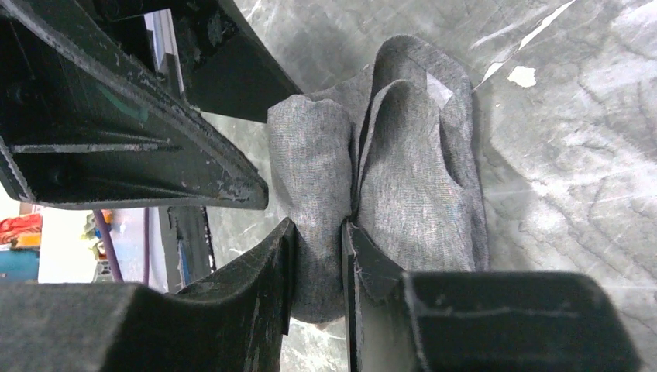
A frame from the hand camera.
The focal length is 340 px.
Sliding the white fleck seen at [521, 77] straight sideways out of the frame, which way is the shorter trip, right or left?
Right.
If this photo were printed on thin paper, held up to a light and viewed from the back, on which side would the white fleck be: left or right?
Left.
